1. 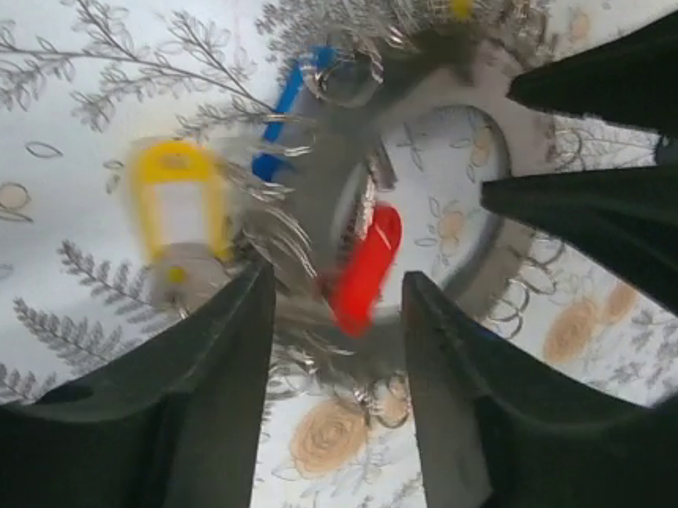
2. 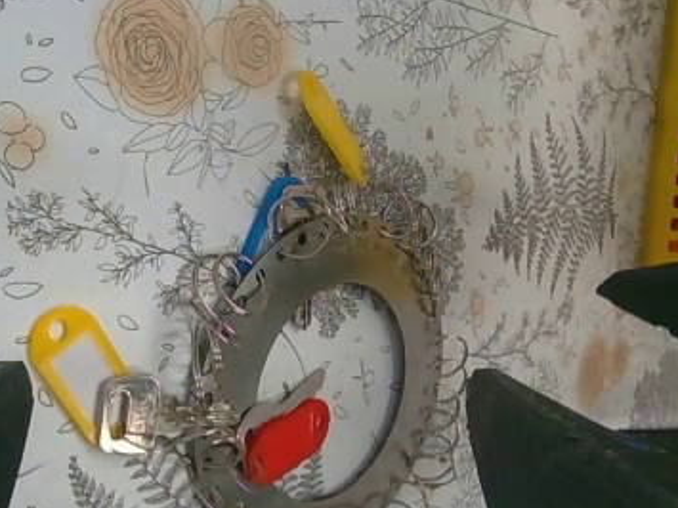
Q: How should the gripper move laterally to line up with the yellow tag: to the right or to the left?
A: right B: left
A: B
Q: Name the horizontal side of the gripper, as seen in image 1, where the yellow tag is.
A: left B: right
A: A
